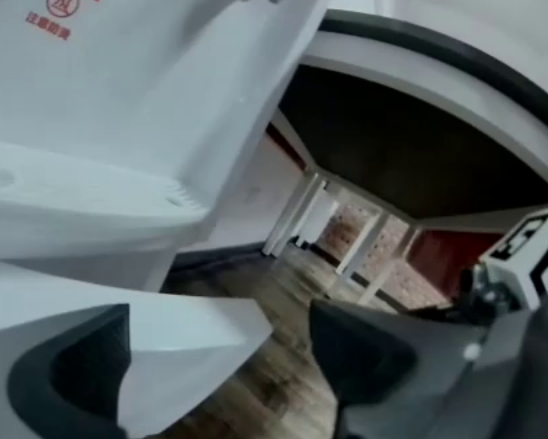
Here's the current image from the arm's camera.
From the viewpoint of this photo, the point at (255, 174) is 0.826 meters away.
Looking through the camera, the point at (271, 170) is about 0.917 meters away.
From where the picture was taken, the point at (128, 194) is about 0.100 meters away.
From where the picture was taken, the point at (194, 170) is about 0.183 meters away.
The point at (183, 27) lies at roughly 0.098 meters from the camera.
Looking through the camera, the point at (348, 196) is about 1.551 meters away.
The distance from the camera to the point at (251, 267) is 1.132 meters.
